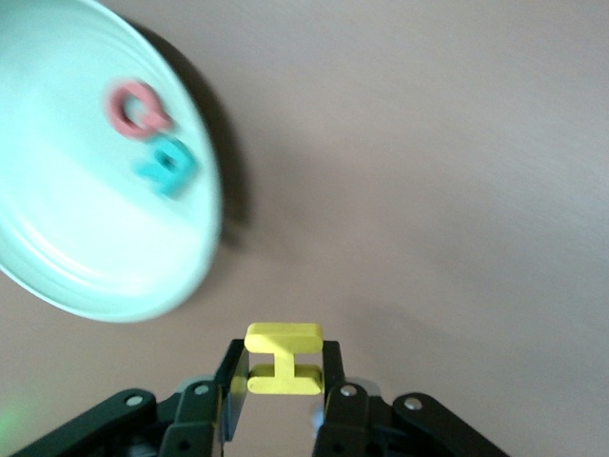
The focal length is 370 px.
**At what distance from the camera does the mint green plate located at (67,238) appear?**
26.1 cm

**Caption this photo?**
Gripper holding a yellow letter near a mint plate

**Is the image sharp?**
No, it's somewhat blurry

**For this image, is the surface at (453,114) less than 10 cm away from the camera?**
no

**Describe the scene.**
A black gripper holds a yellow letter I above a plain grayish-beige surface. At the upper left, a mint green plate holds a pink letter Q and a teal letter-shaped piece.

